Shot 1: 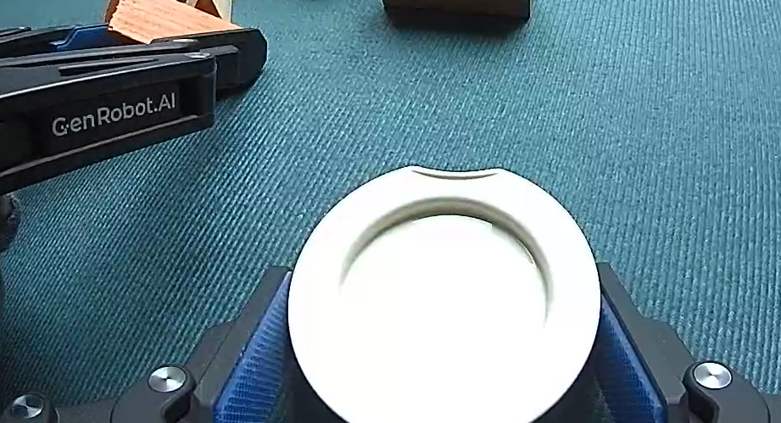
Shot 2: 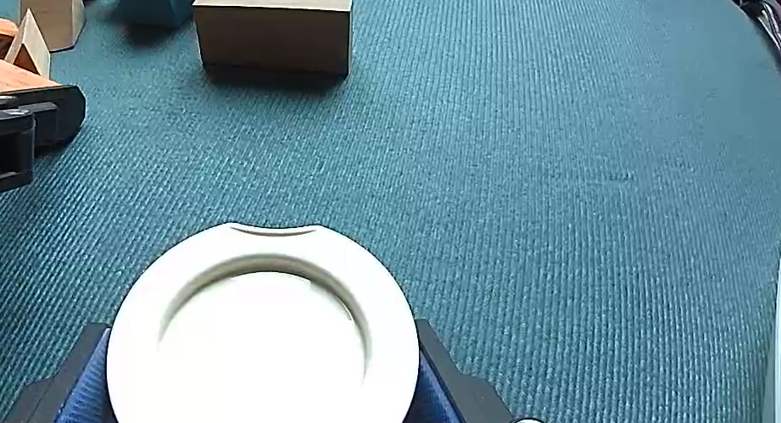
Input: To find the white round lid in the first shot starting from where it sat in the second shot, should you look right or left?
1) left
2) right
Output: 2
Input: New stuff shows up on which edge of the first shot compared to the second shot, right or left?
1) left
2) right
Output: 1
